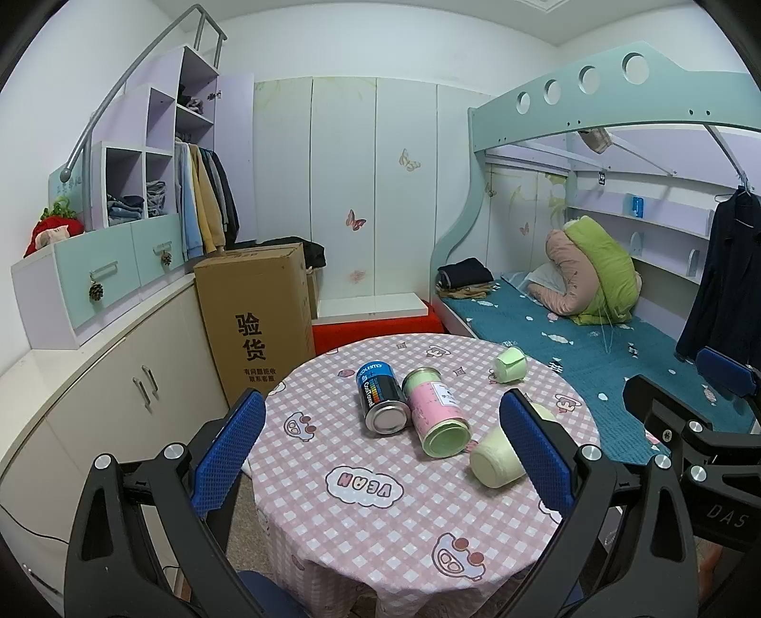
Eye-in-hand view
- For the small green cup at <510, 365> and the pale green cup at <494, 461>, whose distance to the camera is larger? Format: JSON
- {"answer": "small green cup"}
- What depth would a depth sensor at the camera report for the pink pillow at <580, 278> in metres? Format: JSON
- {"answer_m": 1.33}
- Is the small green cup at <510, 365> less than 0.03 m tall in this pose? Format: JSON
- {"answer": false}
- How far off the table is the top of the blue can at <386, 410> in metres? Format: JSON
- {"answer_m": 0.06}
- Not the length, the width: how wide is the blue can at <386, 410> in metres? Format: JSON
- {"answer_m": 0.06}
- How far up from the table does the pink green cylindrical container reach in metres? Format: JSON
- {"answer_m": 0.07}
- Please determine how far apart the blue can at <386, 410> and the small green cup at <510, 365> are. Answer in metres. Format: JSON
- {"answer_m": 0.25}
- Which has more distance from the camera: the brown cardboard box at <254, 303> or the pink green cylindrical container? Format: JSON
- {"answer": "brown cardboard box"}
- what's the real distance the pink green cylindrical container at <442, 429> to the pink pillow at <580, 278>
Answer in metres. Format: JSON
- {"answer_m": 1.46}
